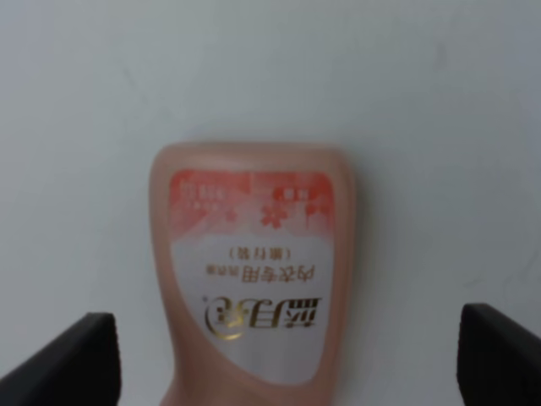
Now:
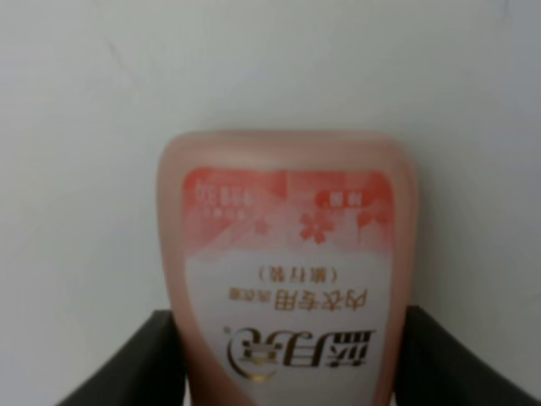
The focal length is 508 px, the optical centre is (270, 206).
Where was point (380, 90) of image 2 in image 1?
[344, 107]
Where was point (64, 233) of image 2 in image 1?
[77, 222]
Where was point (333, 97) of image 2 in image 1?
[306, 113]
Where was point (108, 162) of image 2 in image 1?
[117, 163]
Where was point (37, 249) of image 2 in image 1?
[53, 236]
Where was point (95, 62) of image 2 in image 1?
[110, 79]
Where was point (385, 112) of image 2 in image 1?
[348, 125]
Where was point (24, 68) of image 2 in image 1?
[48, 82]
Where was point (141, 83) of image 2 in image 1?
[147, 97]
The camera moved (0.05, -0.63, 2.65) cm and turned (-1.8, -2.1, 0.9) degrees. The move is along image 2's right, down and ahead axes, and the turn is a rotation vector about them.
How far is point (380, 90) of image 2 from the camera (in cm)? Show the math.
Match in image 1: (344, 107)
Lens distortion: small
Corrected for the turn = (344, 107) rotated by (1.8, 2.1, -0.9) degrees = (362, 88)
Parallax in x = 362 - 380 = -18 px
Pixels from centre = 362 - 270 = 92 px
Depth = (focal length * move right - pixels from centre * move ahead) / parallax = (508 * 0.05 - 92 * 2.65) / (-18) = (25.4 - 243.8) / (-18) = -218.4 / (-18) = 12.1 cm
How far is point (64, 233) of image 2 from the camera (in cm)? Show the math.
Match in image 1: (77, 222)
Lens distortion: small
Corrected for the turn = (77, 222) rotated by (1.8, 2.1, -0.9) degrees = (98, 209)
Parallax in x = 98 - 64 = 34 px
Pixels from centre = 98 - 270 = -172 px
Depth = (focal length * move right - pixels from centre * move ahead) / parallax = (508 * 0.05 - (-172) * 2.65) / 34 = (25.4 - (-455.8)) / 34 = 481.2 / 34 = 14.2 cm
